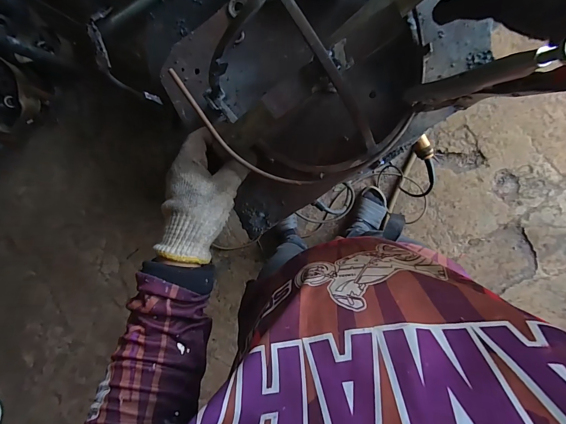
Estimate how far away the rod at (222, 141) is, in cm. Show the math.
Opposite edges: (167, 69), (317, 181)
Physical size ≈ 18.8 cm
Size in the image = √((317 - 167)² + (181 - 69)²) = 187 px
Focal length ≈ 320 px
Distance = focal length × physical size / size in the image = 320 × 18.8 / 187 = 32.2 cm
